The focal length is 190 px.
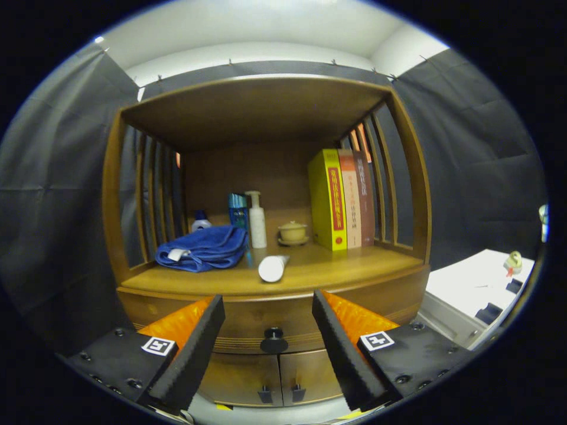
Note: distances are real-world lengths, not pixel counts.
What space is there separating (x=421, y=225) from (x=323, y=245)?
0.279 meters

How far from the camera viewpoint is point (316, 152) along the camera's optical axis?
0.623 meters

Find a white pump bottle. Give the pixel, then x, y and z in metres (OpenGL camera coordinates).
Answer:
(256, 219), at (-0.077, -0.024, -0.553)

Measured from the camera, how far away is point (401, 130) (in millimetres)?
294

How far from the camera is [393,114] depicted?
0.986 ft

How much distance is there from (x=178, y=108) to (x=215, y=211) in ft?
1.259

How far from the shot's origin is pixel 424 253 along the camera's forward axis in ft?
0.863

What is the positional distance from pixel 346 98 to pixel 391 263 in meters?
0.389

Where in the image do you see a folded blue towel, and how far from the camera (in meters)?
[202, 248], 0.350 meters

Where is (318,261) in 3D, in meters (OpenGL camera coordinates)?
(0.070, -0.111, -0.369)

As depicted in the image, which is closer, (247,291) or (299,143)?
(247,291)

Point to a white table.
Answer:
[480,280]

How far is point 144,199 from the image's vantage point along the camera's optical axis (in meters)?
0.356

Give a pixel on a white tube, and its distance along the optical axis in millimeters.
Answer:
[273,267], 276 millimeters

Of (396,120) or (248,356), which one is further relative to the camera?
(396,120)

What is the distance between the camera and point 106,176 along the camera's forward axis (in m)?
0.221

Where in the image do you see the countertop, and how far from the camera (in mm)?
[344, 268], 310 mm

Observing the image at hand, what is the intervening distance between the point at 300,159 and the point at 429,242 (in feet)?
1.593

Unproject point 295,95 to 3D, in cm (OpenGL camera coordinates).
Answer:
(2.9, 27.1, -32.1)

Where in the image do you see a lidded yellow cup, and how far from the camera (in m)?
(292,232), 0.532 m

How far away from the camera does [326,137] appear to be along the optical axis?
22.71 inches

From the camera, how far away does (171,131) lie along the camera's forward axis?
38.7cm

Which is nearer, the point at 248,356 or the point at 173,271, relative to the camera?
the point at 248,356
